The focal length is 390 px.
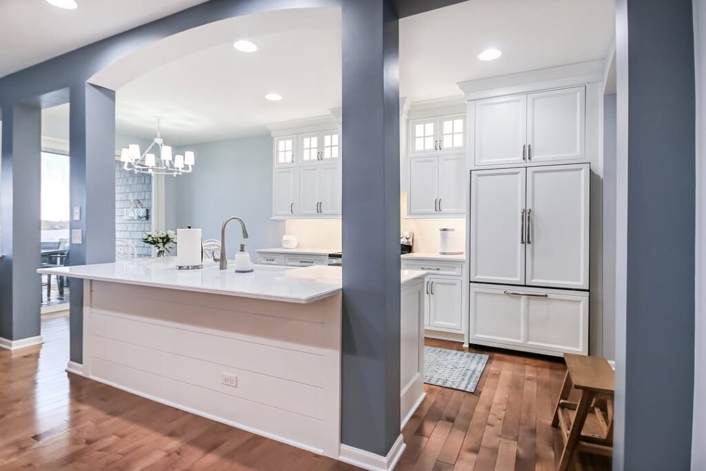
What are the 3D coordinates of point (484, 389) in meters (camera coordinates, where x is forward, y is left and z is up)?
(2.84, -0.96, -1.13)

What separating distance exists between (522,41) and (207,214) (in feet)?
17.2

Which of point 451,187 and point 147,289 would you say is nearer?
point 147,289

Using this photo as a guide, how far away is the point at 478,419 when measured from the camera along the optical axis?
7.86 feet

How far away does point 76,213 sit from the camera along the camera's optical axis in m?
3.08

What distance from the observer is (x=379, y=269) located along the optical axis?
1866 mm

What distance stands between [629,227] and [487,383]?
1934 millimetres

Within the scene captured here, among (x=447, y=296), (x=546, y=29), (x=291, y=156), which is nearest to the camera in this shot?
(x=546, y=29)

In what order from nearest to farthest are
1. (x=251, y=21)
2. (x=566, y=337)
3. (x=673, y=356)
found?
(x=673, y=356)
(x=251, y=21)
(x=566, y=337)

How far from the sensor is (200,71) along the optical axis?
353 cm

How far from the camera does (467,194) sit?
3.80 meters

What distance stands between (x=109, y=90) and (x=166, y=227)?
3841mm

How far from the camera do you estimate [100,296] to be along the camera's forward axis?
9.38 ft

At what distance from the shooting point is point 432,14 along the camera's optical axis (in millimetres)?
2521

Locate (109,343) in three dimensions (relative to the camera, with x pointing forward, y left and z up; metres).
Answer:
(2.81, 1.76, -0.78)

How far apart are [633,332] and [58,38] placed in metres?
3.98

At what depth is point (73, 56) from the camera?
3125 millimetres

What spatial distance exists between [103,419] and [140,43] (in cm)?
248

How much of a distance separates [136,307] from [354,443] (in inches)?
68.2

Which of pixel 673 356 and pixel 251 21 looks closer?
pixel 673 356

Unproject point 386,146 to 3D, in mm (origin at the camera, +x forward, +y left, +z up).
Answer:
(1882, -162, 431)

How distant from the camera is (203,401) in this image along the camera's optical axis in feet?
7.76

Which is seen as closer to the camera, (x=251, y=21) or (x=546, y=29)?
(x=251, y=21)
